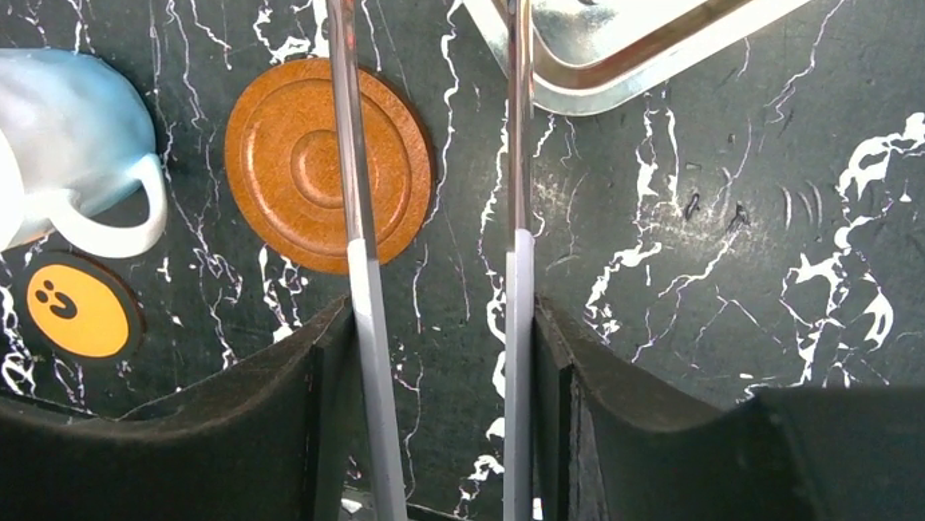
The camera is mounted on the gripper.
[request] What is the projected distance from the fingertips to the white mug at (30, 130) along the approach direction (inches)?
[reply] About 4.2 in
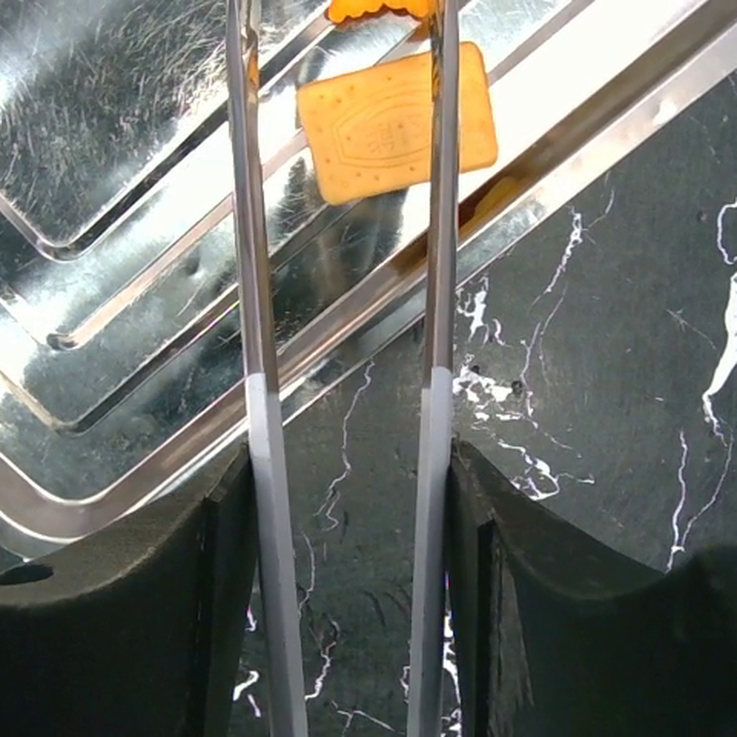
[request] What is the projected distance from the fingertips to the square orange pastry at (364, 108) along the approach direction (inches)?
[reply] About 4.0 in
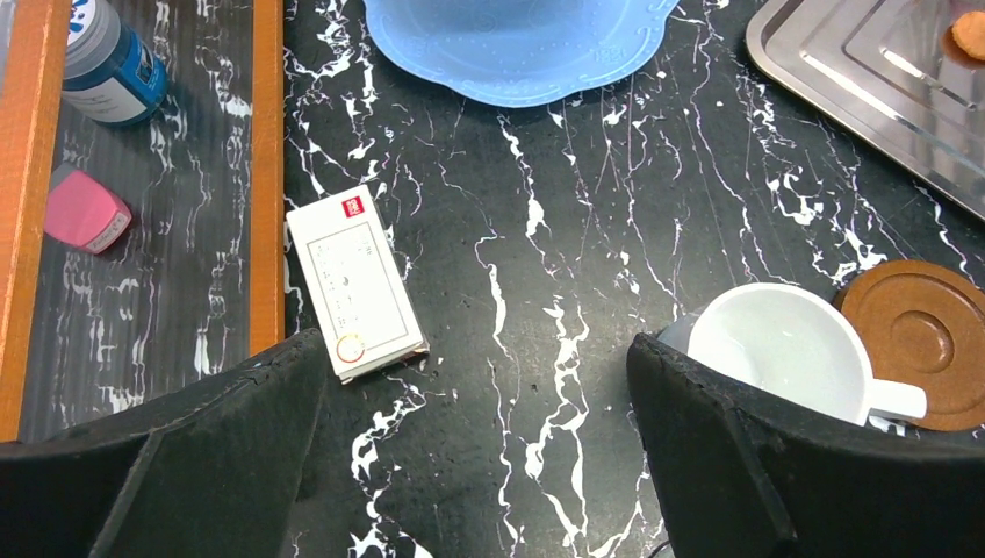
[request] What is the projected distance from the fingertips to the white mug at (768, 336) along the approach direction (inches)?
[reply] About 2.7 in
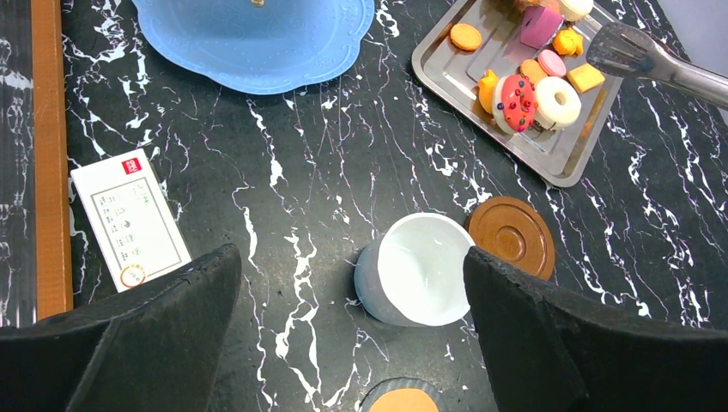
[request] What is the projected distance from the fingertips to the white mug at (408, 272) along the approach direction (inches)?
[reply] About 3.3 in
